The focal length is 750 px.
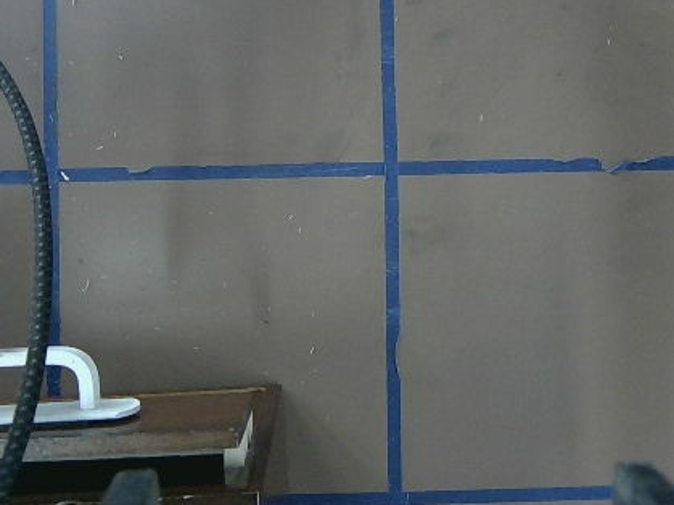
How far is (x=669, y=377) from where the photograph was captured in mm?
552

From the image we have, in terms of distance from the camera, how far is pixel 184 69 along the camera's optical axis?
0.532 meters

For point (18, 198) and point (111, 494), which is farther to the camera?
point (18, 198)

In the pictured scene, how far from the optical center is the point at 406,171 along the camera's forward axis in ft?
1.771

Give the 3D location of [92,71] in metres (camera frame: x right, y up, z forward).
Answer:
(-0.176, 0.130, 0.529)

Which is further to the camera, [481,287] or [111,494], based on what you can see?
[481,287]

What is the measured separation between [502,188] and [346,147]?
117mm

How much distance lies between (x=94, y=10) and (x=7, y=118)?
10.0cm

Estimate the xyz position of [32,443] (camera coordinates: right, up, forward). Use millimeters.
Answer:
(-165, -104, 409)

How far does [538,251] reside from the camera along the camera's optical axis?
1.788 ft

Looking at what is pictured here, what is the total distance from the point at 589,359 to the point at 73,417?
0.356 metres

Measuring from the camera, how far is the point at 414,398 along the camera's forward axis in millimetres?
547

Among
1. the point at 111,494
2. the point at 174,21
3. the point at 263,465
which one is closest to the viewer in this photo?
the point at 111,494

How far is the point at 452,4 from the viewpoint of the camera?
0.535 meters

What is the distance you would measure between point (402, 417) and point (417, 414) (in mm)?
11

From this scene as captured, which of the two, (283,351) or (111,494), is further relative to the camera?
(283,351)

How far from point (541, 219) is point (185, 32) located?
0.953 feet

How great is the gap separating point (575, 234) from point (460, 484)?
0.200 meters

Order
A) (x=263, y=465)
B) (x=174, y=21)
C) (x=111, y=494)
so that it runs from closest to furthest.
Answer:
(x=111, y=494) < (x=263, y=465) < (x=174, y=21)

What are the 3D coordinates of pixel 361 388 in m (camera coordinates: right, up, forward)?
(0.017, -0.098, 0.546)

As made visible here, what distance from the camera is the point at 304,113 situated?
0.536m

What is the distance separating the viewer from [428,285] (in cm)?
54.4

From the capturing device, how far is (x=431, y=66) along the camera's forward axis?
1.761ft
